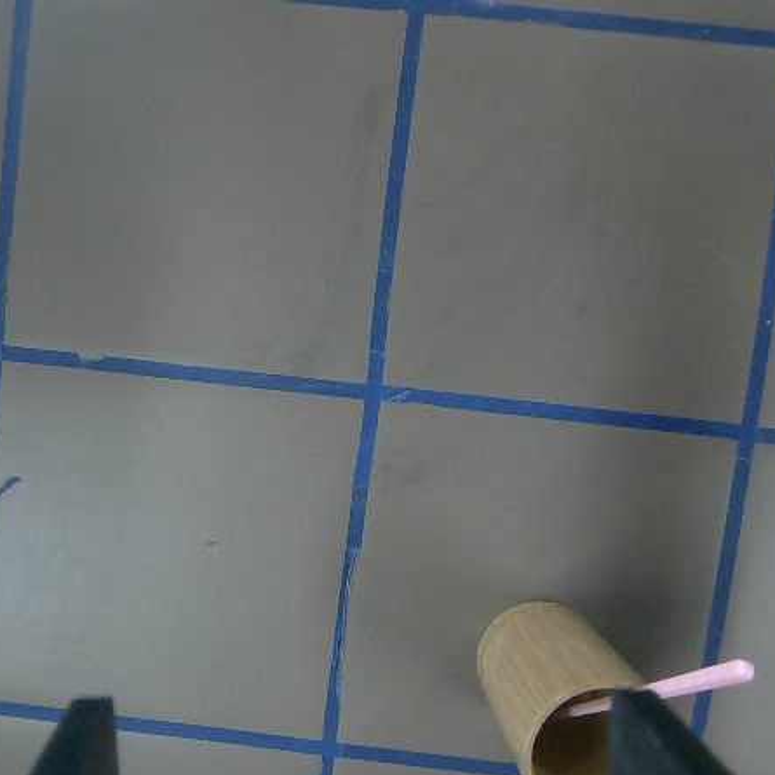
To line the gripper up with the cup at <544, 660>, it needs to move 12 cm to the right.
Moving straight along its axis, the tool tip reaches the level of the cup at <544, 660> after 27 cm.
